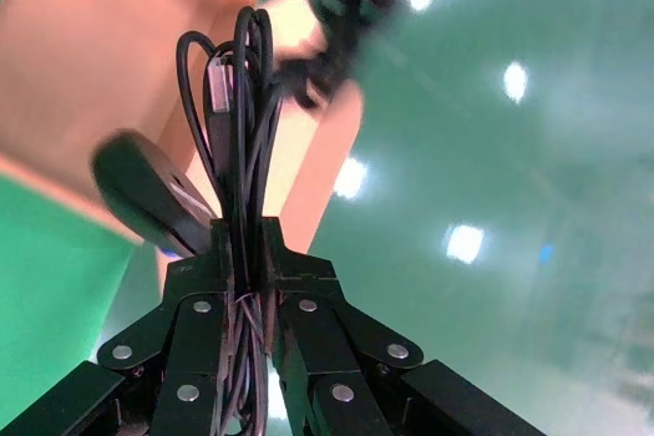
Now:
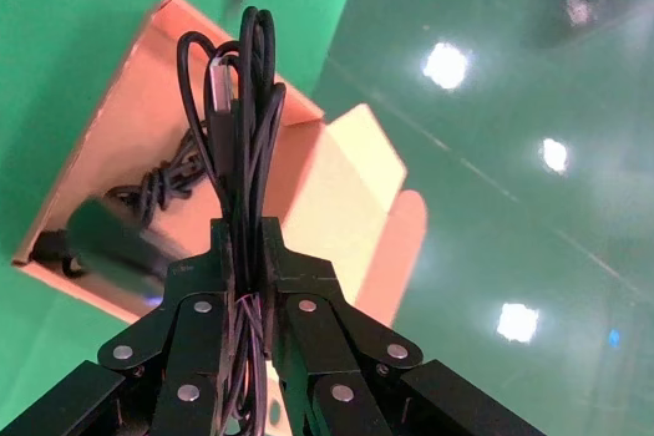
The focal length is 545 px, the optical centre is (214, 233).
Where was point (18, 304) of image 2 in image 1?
out of view
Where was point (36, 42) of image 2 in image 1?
out of view
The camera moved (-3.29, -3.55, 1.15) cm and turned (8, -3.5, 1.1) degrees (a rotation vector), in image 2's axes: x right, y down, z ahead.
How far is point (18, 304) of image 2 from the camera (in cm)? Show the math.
Same point in image 1: out of view, so can't triangulate
Depth ≈ 39.6 cm
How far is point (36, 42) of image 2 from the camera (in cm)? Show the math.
Same point in image 1: out of view, so can't triangulate
Depth ≈ 40.6 cm
